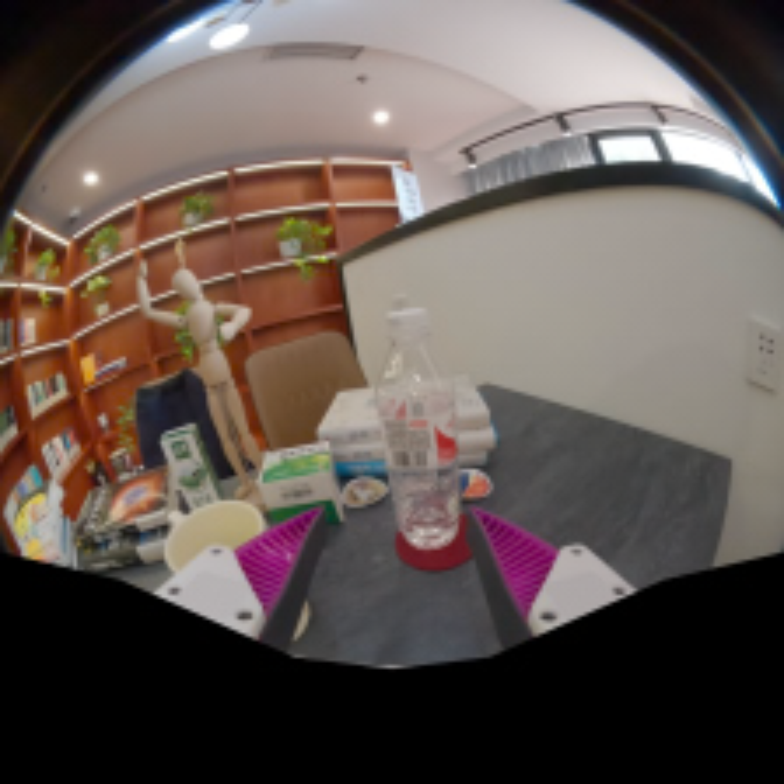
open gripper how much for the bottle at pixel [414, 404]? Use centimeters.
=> Approx. 5.2 centimeters.
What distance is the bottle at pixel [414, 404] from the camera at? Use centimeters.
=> Approx. 21.5 centimeters.
